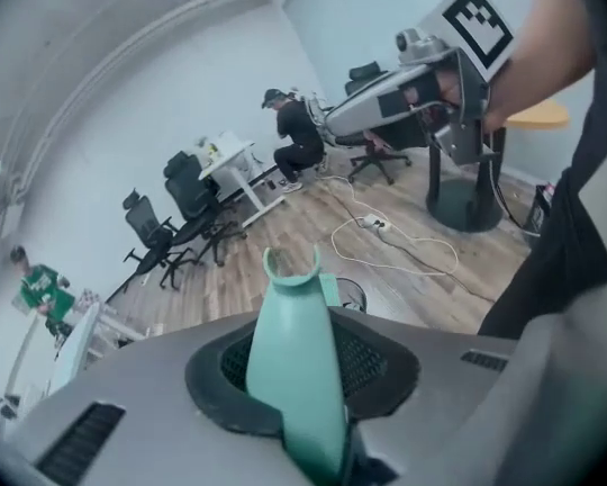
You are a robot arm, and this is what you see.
The point at x=315, y=83 is at a depth of 2.1 m.
Taking depth into account, the point at x=177, y=306 and the point at x=279, y=190 are 1.8 m apart.
The distance between the lens and the point at x=337, y=75 is 1.7 m.
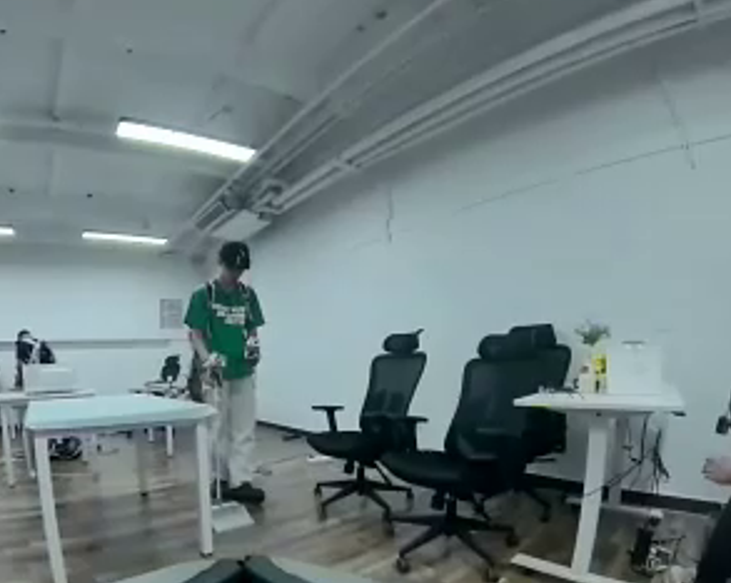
The point at x=340, y=113 is at a depth of 3.6 m.
Taking depth into account, the point at x=138, y=489 and the point at x=118, y=108 are 3.6 m apart.
The distance between the lens and the point at x=288, y=125 is 3.2 m.
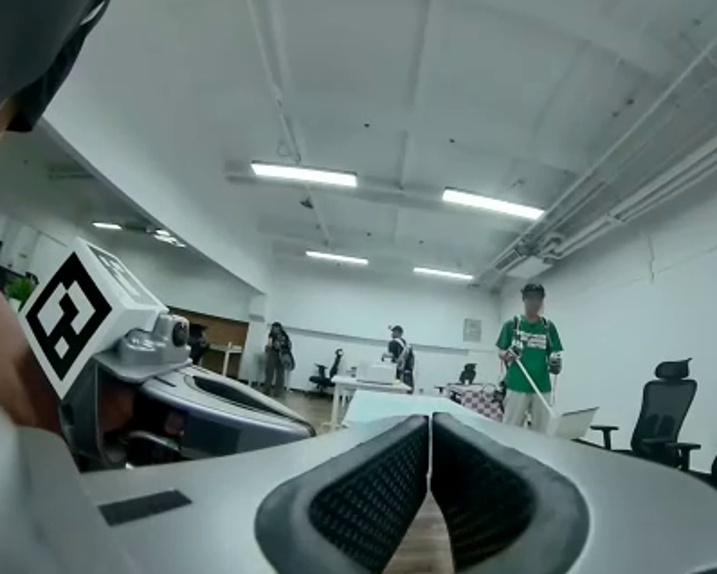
The point at x=199, y=297 is at a depth of 6.2 m.
Taking depth into account, the point at x=409, y=287 and the point at x=276, y=331 are 3.0 m apart.
The distance between the lens and the point at x=395, y=121 is 2.9 m.
